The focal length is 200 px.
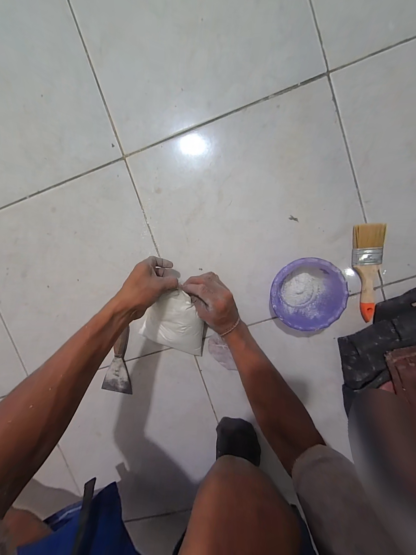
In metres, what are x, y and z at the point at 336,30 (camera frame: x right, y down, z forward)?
(0.224, -0.429, 0.356)

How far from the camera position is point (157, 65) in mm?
379

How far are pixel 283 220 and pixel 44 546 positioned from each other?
2.264ft

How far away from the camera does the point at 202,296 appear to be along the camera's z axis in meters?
0.327

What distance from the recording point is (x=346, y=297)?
1.167ft

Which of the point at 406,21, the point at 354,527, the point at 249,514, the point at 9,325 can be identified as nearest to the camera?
the point at 249,514

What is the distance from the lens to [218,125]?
388 mm

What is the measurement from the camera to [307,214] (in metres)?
0.396

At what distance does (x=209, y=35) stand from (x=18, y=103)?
1.289ft

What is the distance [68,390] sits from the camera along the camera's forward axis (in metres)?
0.239

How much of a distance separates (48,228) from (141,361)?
1.145 ft

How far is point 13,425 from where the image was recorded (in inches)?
8.00

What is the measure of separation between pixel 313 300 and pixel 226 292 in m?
0.195

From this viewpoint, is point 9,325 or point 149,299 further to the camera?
point 9,325

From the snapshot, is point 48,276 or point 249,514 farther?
point 48,276

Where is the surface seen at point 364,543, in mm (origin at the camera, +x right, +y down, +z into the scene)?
(148, 251, 193)

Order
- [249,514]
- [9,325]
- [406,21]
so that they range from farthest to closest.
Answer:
[9,325] > [406,21] > [249,514]

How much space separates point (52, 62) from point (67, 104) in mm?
77

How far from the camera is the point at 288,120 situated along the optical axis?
37.6 cm

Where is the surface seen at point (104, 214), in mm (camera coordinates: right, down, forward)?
(-218, -132, 429)

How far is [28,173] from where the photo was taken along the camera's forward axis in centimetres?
42.0

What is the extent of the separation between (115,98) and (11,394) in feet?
1.643

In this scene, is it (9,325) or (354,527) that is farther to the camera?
(9,325)
